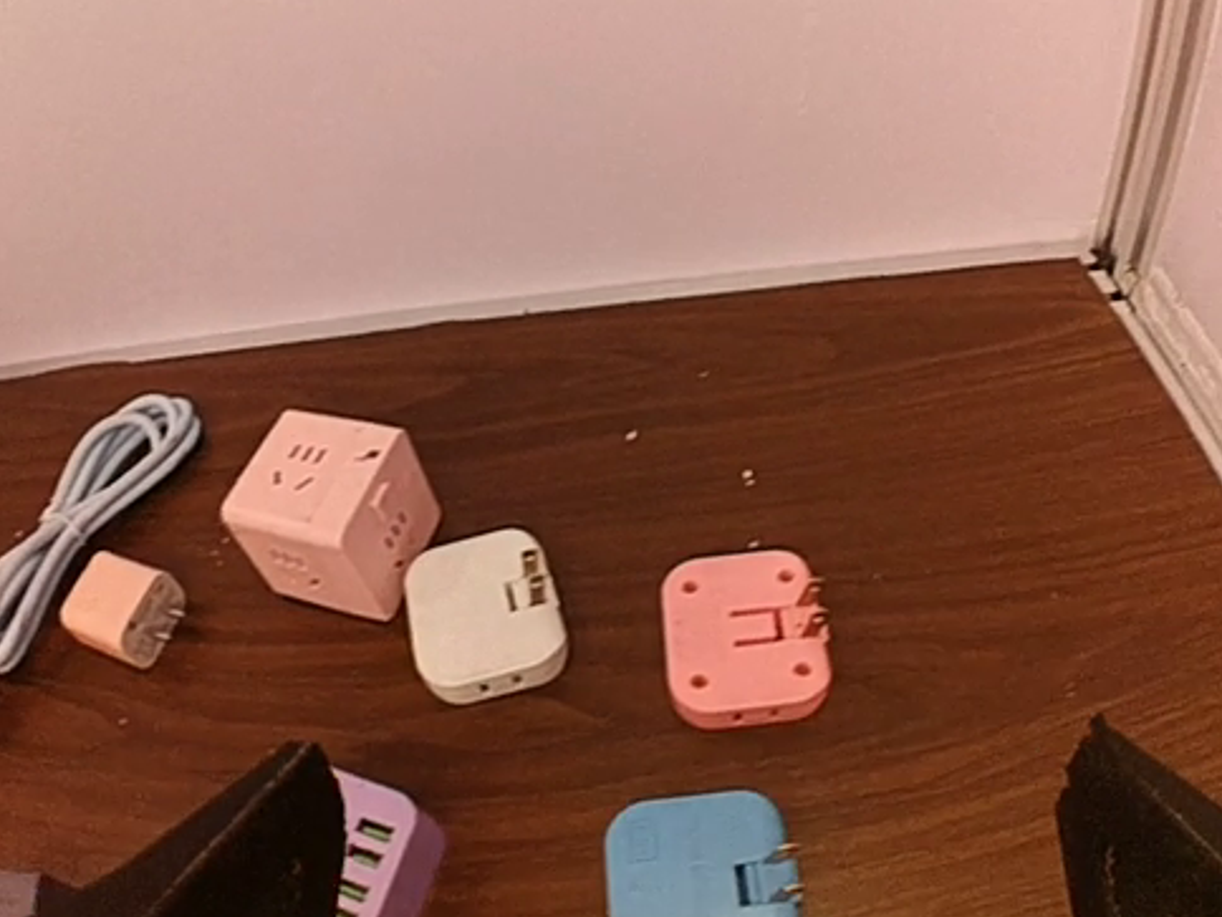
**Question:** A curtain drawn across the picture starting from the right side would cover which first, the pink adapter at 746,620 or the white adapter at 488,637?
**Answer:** the pink adapter

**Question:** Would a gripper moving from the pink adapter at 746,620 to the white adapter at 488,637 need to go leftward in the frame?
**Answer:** yes

